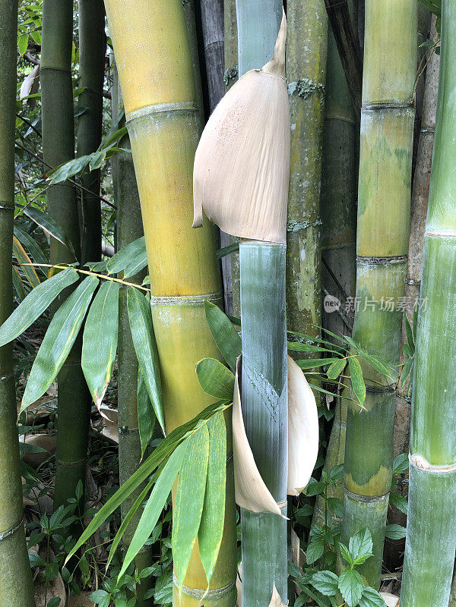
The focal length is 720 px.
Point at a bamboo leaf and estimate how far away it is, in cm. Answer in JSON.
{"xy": [214, 497], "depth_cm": 89.9}
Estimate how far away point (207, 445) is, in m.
0.933
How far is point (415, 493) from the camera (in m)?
1.043
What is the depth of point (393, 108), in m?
1.182
